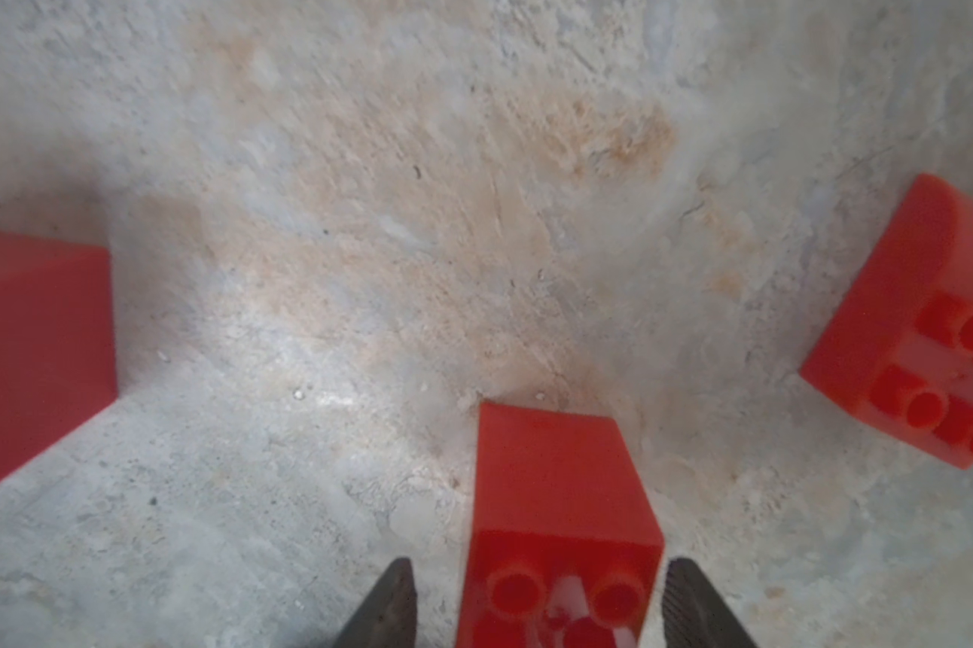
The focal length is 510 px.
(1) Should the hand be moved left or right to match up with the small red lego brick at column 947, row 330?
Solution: right
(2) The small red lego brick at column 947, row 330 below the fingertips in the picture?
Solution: no
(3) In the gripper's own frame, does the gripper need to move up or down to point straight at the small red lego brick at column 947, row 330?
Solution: up
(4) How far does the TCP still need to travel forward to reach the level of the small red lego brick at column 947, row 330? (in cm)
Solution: 1.9
